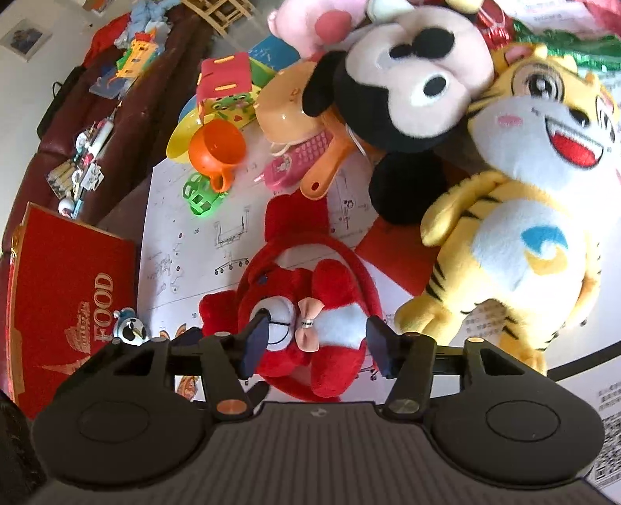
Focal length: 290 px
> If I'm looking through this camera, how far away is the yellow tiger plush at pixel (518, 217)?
4.4 inches
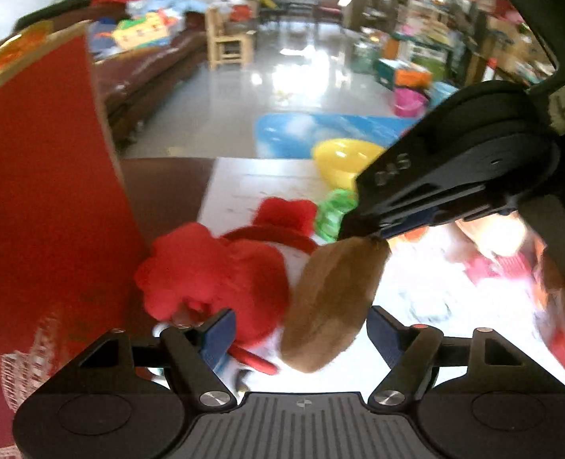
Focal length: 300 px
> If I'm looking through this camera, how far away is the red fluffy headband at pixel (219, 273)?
8.1 inches
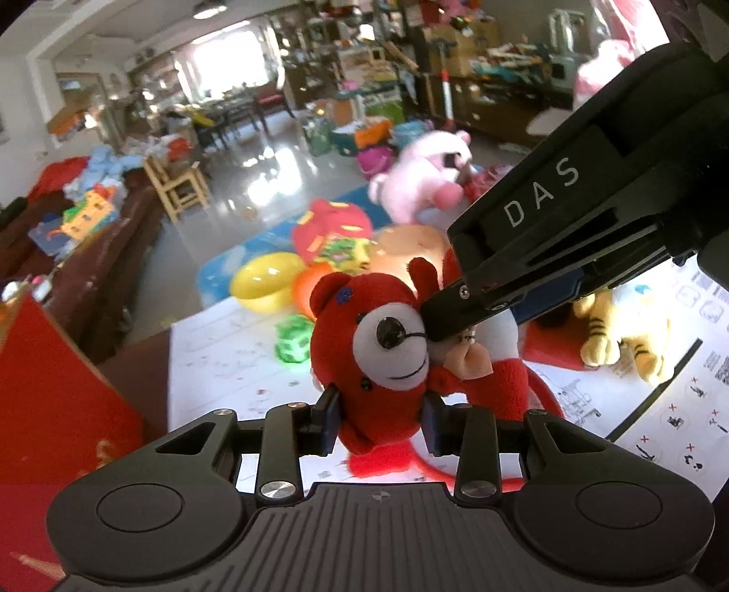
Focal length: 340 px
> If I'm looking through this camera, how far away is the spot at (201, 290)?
20.2 inches
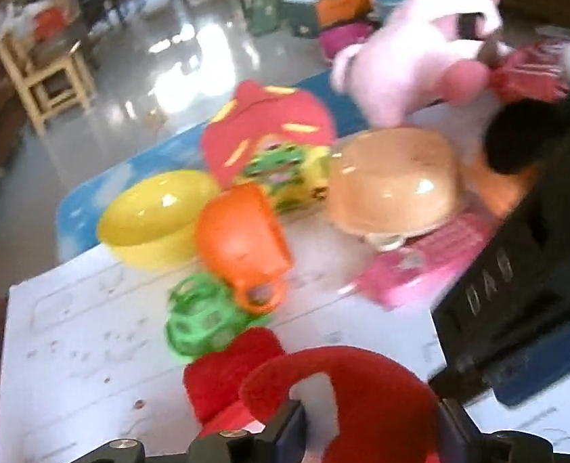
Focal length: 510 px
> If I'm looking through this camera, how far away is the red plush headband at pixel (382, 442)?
4.8 inches
